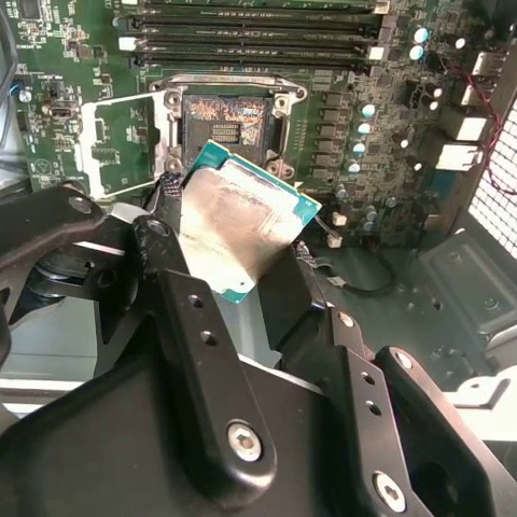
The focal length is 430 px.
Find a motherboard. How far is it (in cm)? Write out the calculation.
Pixel: (343, 96)
Edge pixels: (19, 123), (488, 123)
Apparent size = 488 - 19 = 469 px
Actual size: about 30.0 cm
Depth = focal length * actual size / apparent size = 430 * 30.0 / 469 = 27.5 cm
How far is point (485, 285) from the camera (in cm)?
24.6
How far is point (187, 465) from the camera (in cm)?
6.1
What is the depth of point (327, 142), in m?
0.29
